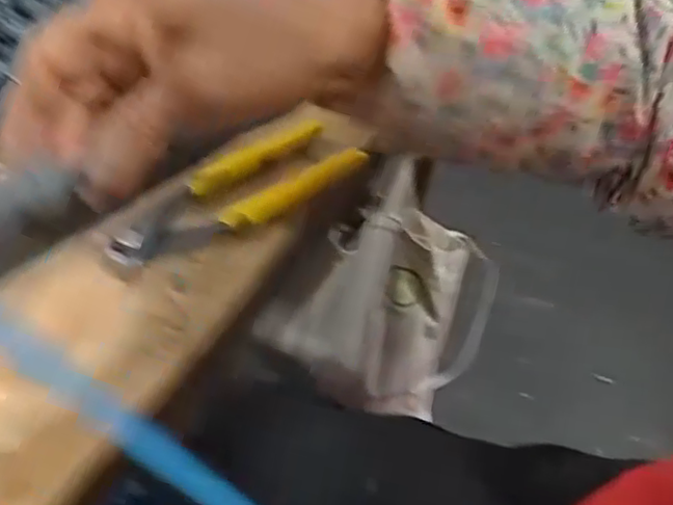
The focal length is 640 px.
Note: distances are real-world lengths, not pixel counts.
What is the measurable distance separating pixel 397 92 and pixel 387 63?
0.015 meters

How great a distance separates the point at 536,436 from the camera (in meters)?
1.289

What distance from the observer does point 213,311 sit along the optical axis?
306mm

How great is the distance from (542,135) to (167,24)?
0.616ft

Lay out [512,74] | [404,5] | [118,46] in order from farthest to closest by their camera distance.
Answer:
[512,74] → [404,5] → [118,46]

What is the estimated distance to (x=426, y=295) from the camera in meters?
0.736

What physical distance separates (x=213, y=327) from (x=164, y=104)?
125mm

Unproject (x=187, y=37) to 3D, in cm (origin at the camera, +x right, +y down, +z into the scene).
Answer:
(-5.2, -7.5, 21.1)

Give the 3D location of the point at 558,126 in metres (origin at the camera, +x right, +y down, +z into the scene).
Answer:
(0.101, -0.060, 0.312)

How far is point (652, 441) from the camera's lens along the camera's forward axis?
4.197 ft

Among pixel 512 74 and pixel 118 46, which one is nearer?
pixel 118 46

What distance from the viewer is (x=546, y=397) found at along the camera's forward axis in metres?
1.281

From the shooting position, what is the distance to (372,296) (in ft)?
2.542

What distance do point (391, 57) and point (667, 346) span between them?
117.6 centimetres

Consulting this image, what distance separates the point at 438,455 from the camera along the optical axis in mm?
410

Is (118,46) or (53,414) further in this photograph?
(53,414)

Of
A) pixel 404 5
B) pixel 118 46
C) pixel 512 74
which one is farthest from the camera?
pixel 512 74

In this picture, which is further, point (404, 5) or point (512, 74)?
point (512, 74)

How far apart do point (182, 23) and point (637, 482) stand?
0.391 metres

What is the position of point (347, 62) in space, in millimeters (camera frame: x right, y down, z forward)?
(3, -74, 245)

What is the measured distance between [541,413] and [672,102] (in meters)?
1.068

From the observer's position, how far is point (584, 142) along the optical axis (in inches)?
12.55

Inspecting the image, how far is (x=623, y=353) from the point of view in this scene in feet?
4.191
